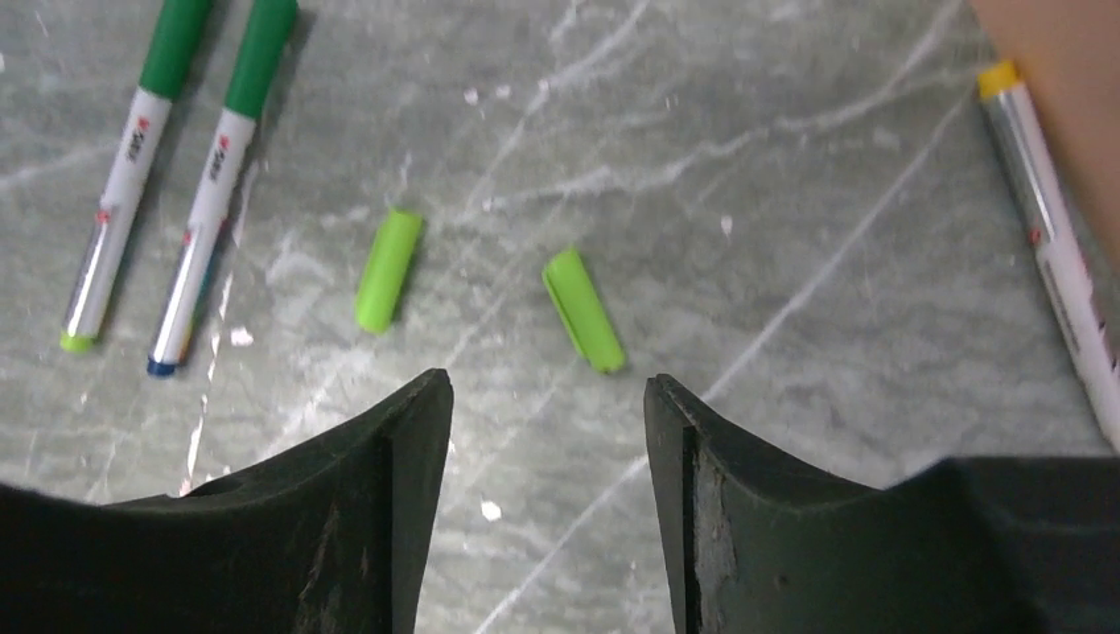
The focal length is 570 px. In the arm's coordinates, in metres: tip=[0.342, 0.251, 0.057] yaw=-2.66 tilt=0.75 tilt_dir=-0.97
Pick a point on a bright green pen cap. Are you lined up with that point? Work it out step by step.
Bright green pen cap: at (565, 278)
Where the gripper would land, going straight down: (570, 350)
Error right in the image ≈ 0.000 m
Error up in the image ≈ 0.025 m
Image right, in the arm's axes = (cos(yaw), sin(yaw)) = (cos(-2.66), sin(-2.66)) = (-0.886, -0.463)
Image up, in the arm's axes = (-sin(yaw), cos(yaw)) = (0.463, -0.886)
Move = error right × image right + error up × image up = 0.000 × (-0.886, -0.463) + 0.025 × (0.463, -0.886) = (0.012, -0.022) m
Target = tip + move = (0.342, 0.251) + (0.012, -0.022) = (0.354, 0.229) m
Length of the move = √(0.012² + (-0.022)²) = 0.025 m
Lined up (within 0.02 m)? 0.025 ≥ 0.02, so no
